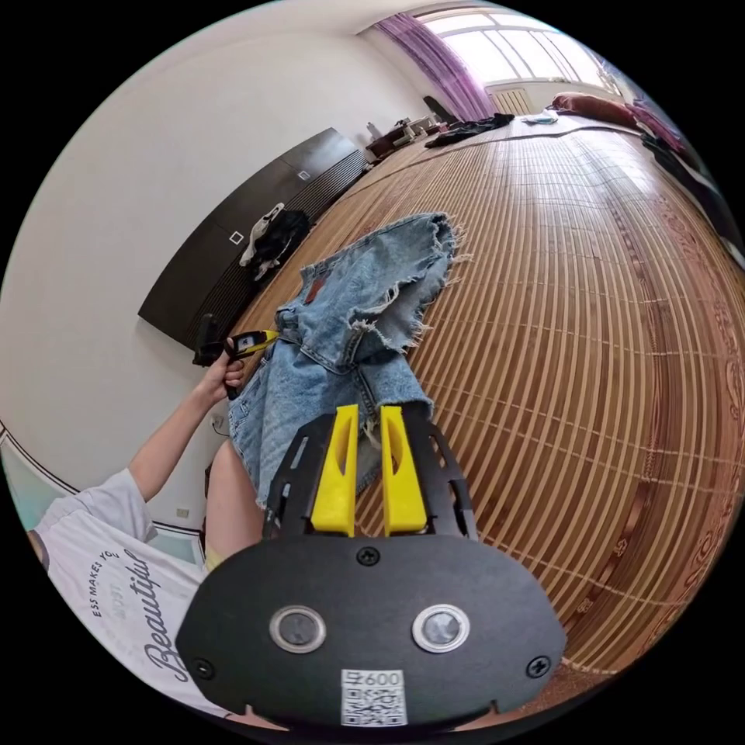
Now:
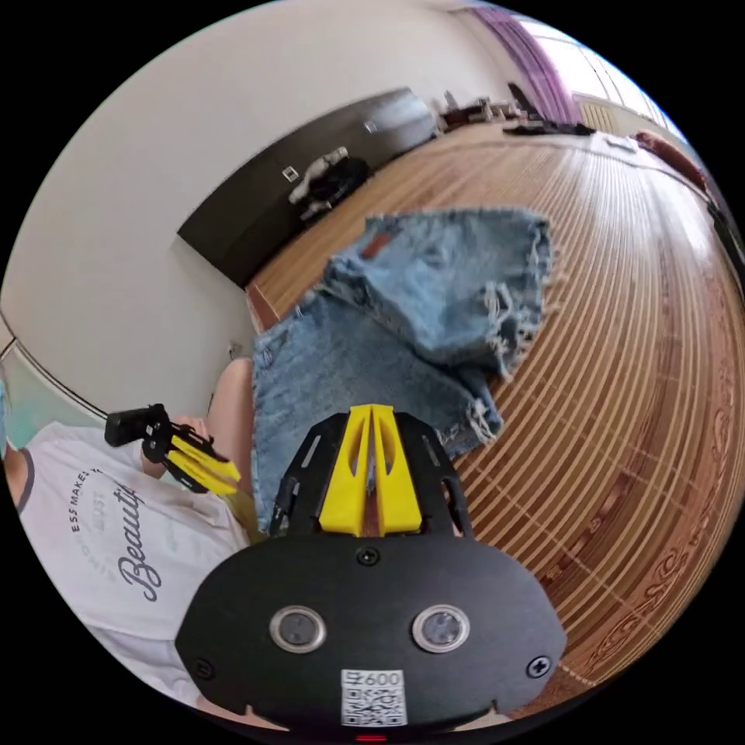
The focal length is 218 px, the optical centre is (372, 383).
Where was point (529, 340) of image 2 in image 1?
moved
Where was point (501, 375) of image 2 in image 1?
moved
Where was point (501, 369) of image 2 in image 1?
moved
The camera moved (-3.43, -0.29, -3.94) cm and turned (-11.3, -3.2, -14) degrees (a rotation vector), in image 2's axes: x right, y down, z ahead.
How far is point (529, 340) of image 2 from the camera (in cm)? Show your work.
Match in image 1: it moved, so can't triangulate
Depth by eye ≈ 23.2 cm
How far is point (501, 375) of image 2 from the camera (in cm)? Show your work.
Match in image 1: it moved, so can't triangulate
Depth by eye ≈ 23.7 cm
